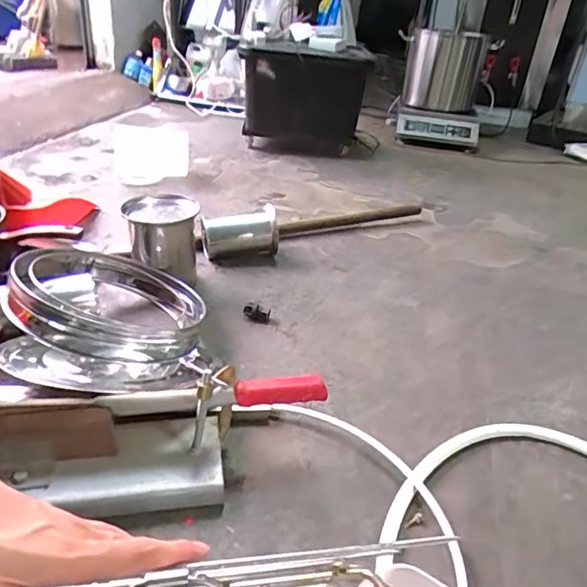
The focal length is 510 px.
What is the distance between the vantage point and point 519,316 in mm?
1052

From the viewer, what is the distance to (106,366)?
0.76 m

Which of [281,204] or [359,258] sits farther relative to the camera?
[281,204]

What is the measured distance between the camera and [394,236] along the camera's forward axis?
140.5 centimetres

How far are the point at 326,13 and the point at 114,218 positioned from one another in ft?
4.63

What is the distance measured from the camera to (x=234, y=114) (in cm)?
227.4

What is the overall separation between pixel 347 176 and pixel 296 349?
100.5cm

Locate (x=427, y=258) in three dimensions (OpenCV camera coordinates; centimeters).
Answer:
(34.1, -8.8, 129.8)

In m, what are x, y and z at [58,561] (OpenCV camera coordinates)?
(-0.131, 0.149, 0.283)

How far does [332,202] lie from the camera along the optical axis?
151.5 centimetres

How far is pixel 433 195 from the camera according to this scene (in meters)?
1.74

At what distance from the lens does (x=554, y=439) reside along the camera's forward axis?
2.529 ft

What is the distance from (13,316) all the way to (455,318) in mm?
795

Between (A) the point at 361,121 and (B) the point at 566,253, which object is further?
(A) the point at 361,121

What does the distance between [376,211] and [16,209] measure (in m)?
0.94

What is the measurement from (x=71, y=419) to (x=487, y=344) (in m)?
0.73

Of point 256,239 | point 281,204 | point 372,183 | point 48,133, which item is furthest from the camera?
point 48,133

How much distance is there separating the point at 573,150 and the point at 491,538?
2.34 meters

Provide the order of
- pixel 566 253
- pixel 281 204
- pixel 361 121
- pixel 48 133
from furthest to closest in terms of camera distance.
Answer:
pixel 361 121, pixel 48 133, pixel 281 204, pixel 566 253

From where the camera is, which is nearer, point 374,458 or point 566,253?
point 374,458

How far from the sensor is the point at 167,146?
162.8 centimetres

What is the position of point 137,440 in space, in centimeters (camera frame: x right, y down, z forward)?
(-20.5, 19.4, 67.3)

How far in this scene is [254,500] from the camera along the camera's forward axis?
2.110 feet
